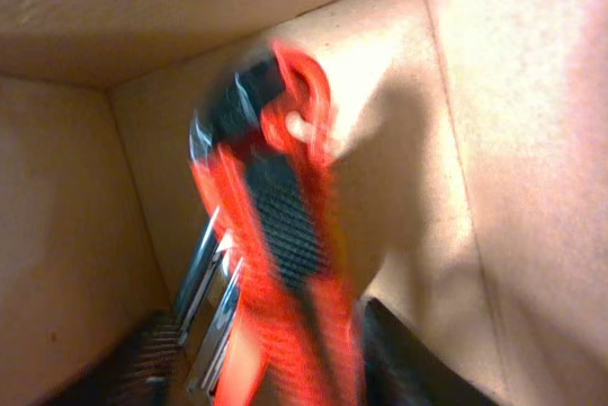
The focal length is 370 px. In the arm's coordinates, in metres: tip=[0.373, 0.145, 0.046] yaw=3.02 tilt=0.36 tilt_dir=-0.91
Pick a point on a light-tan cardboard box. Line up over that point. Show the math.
Light-tan cardboard box: at (52, 88)
Going straight down, the gripper lands at: (293, 261)
Offset right in the picture ≈ -0.087 m
Offset up in the picture ≈ 0.069 m
Picture right, in the arm's axes = (cos(yaw), sin(yaw)) = (cos(3.02), sin(3.02)) = (-0.993, 0.121)
Picture up, in the arm's axes = (-sin(yaw), cos(yaw)) = (-0.121, -0.993)
Move = offset right · picture right + offset up · picture up = -0.087 · (-0.993, 0.121) + 0.069 · (-0.121, -0.993) = (0.078, -0.079) m
Goal = tip + move = (0.373, 0.145) + (0.078, -0.079) = (0.451, 0.066) m
Length of the move = √(0.078² + (-0.079)²) = 0.111 m
Lined up before the move (within 0.02 m)? 0.111 ≥ 0.02, so no
